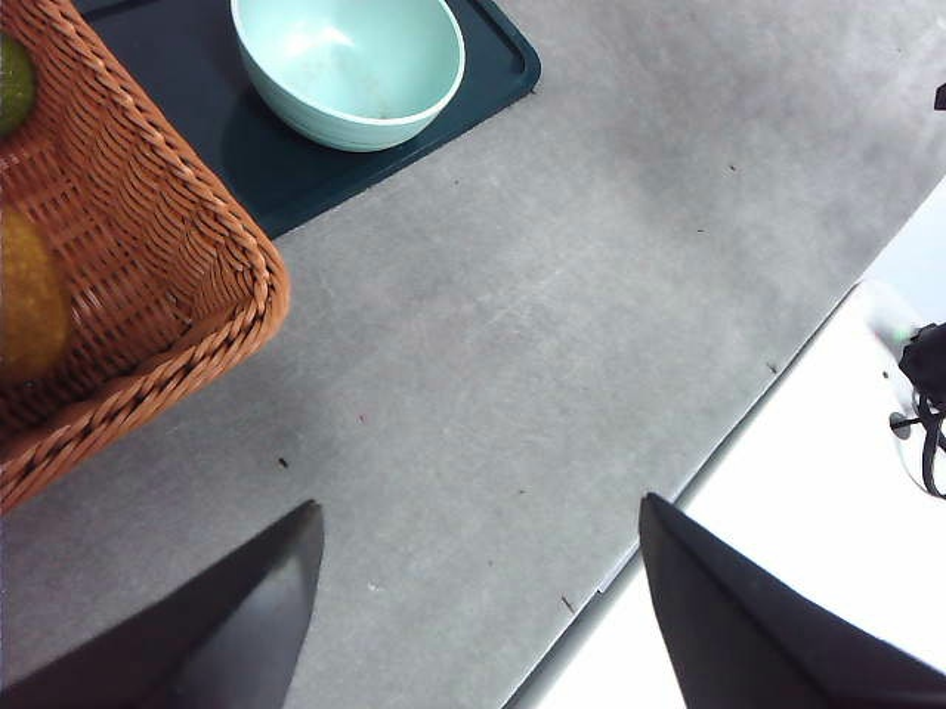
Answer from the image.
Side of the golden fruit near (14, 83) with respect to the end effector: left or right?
left
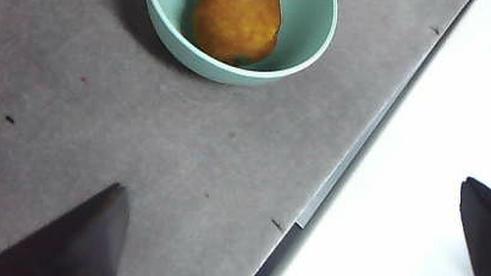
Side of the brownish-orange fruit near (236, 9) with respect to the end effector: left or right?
left
